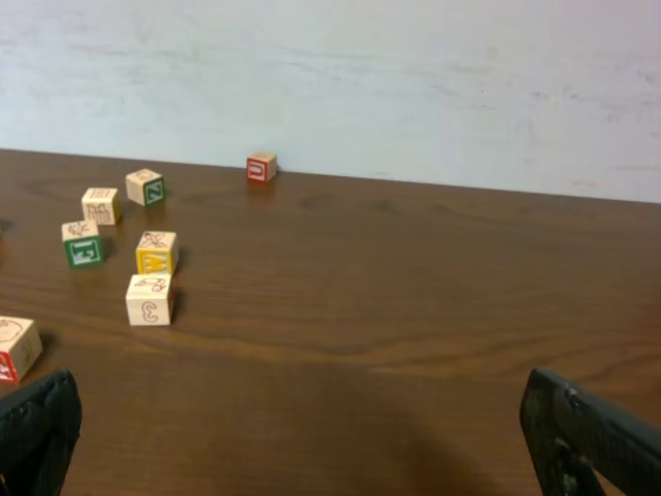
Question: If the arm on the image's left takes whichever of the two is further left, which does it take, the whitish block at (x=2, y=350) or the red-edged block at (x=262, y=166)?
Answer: The whitish block.

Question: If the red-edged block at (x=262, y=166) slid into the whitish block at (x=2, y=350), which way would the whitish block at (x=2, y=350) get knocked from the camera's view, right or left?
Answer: Left.

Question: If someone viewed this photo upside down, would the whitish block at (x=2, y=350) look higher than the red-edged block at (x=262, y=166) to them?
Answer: Yes.

